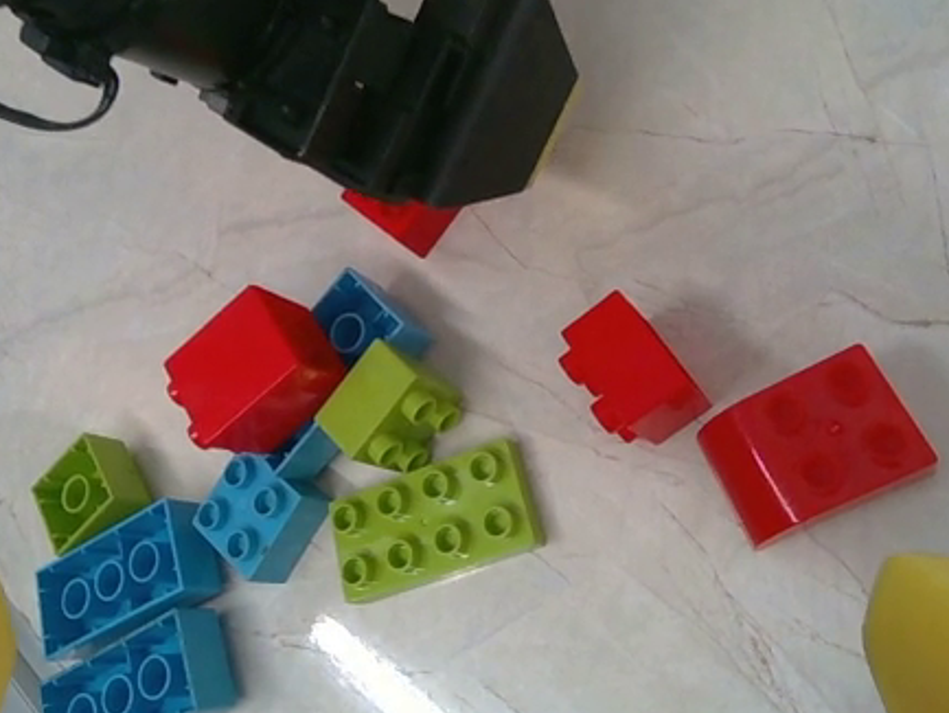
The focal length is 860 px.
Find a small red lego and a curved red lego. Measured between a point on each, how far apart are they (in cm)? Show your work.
Small red lego: pixel (630, 367), depth ≈ 21.8 cm
Curved red lego: pixel (820, 442), depth ≈ 20.3 cm
Difference across the image ≈ 4.5 cm
Depth difference = 21.8 - 20.3 = 1.5 cm
Total distance = √(difference across the image² + depth difference²) = √(4.5² + 1.5²) = 4.7 cm
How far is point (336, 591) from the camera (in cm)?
27.1
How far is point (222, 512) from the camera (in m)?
0.28
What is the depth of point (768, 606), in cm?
21.3
